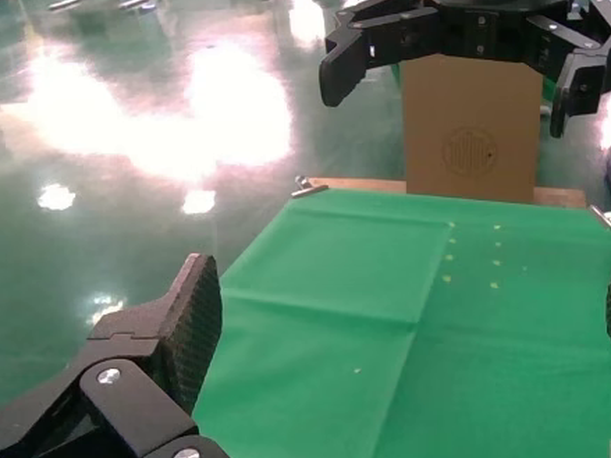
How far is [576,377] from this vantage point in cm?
72.7

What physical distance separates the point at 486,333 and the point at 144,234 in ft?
6.907

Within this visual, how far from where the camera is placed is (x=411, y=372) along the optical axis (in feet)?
2.506

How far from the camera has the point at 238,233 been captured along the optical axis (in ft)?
8.653

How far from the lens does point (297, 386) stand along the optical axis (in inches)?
30.26

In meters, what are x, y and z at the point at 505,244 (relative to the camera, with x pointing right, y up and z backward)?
(0.337, -0.026, -0.985)

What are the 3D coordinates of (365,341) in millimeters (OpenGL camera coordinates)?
(84, -155, -825)

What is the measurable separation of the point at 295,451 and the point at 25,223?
2.515m

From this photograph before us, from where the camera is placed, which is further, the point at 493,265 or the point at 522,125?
the point at 522,125

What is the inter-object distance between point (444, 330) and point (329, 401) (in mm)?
199

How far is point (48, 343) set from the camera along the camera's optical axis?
2.181 metres

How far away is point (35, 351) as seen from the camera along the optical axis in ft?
7.055

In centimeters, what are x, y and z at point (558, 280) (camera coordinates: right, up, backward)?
(39.1, -7.9, -89.4)

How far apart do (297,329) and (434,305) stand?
0.667ft

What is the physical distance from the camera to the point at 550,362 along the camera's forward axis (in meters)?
0.755

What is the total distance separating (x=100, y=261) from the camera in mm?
2566

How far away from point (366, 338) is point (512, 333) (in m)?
0.202

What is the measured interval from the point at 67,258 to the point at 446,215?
6.409 ft

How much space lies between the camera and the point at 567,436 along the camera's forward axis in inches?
25.83

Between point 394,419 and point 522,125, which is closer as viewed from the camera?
point 394,419

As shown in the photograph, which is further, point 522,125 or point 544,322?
point 522,125
